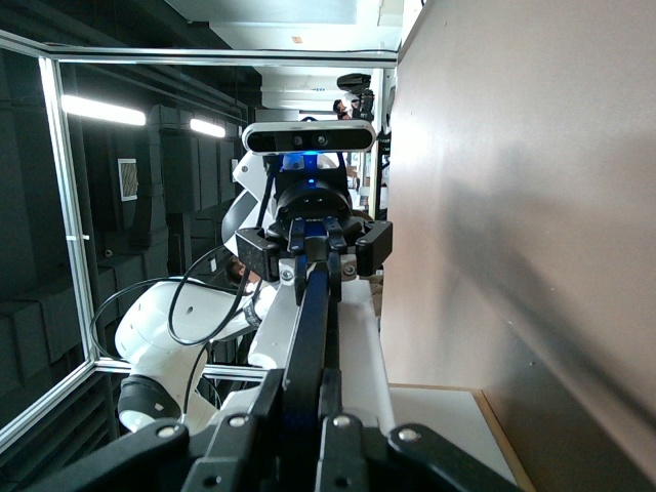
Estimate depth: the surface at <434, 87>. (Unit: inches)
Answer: 26.8 inches
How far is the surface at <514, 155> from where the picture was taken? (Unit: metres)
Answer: 0.342 metres
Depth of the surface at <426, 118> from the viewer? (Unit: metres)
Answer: 0.732 metres
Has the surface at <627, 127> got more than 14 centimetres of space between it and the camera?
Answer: Yep
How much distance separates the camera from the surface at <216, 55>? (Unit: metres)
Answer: 1.258 metres
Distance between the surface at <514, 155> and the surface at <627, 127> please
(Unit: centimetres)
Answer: 14.2 centimetres
